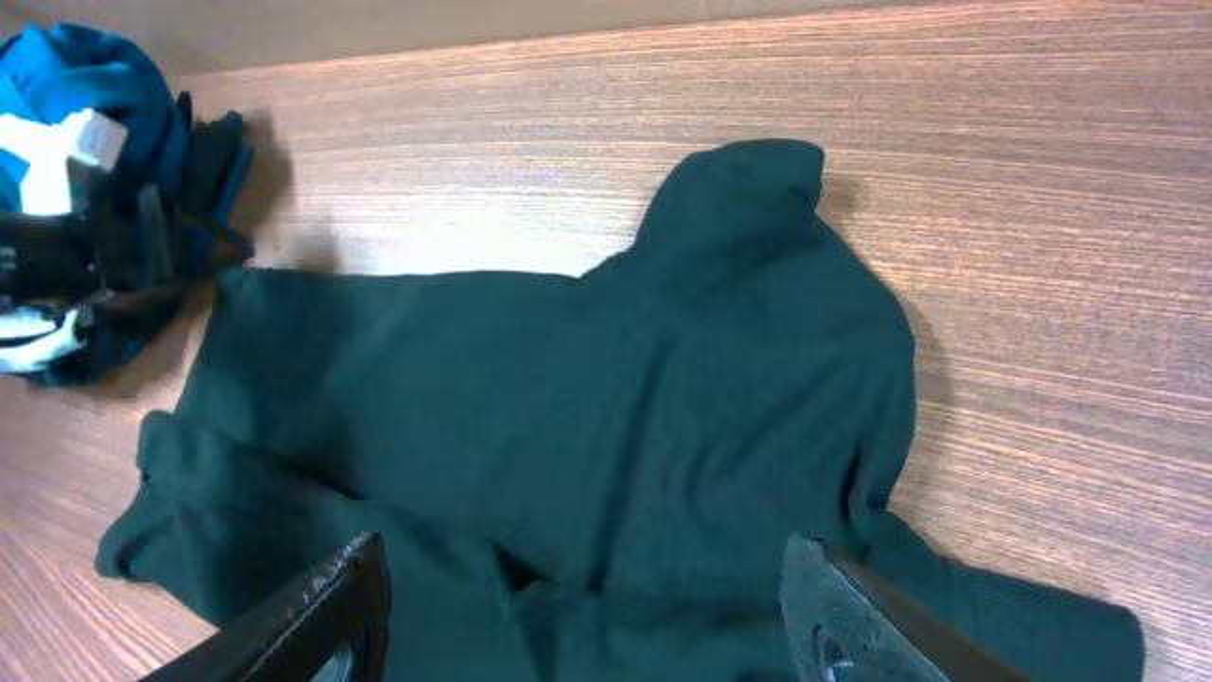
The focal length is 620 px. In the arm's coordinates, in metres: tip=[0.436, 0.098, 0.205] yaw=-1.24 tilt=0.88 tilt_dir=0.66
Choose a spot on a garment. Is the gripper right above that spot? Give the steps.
Garment: pixel (588, 434)
Spot straight below the gripper: (773, 584)
Error right in the image ~ -0.094 m
Error up in the image ~ 0.079 m
Image right, in the arm's axes = (cos(yaw), sin(yaw)) = (cos(-1.24), sin(-1.24)) = (0.325, -0.946)
Image up, in the arm's axes = (-sin(yaw), cos(yaw)) = (0.946, 0.325)
Move = error right * image right + error up * image up = -0.094 * (0.325, -0.946) + 0.079 * (0.946, 0.325) = (0.044, 0.115) m
Goal = tip + move = (0.436, 0.098) + (0.044, 0.115) = (0.480, 0.213) m
Length of the move = sqrt(0.044**2 + 0.115**2) = 0.123 m
Lined up (within 0.02 m)? 0.123 >= 0.02, so no
